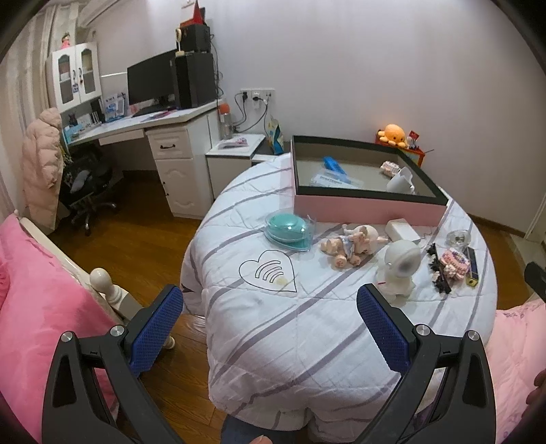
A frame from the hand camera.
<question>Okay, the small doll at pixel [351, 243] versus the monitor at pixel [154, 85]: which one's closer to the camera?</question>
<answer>The small doll</answer>
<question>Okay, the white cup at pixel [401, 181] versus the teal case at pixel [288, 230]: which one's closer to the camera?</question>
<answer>The teal case</answer>
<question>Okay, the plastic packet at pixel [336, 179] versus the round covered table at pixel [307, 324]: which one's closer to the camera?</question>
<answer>The round covered table</answer>
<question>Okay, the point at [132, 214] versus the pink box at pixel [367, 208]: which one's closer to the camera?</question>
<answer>The pink box at pixel [367, 208]</answer>
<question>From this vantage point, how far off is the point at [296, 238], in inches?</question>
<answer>11 inches</answer>
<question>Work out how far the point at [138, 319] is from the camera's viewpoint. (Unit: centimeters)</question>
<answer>7 centimeters</answer>
